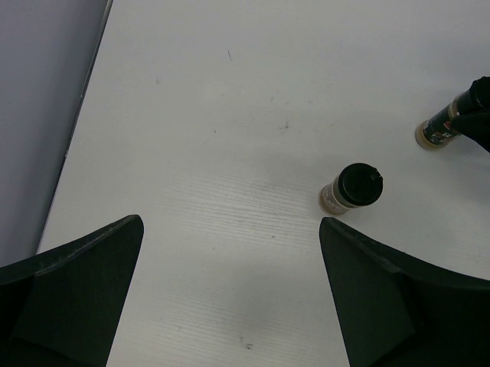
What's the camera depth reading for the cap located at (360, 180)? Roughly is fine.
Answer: About 0.27m
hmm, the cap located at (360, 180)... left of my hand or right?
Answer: Right
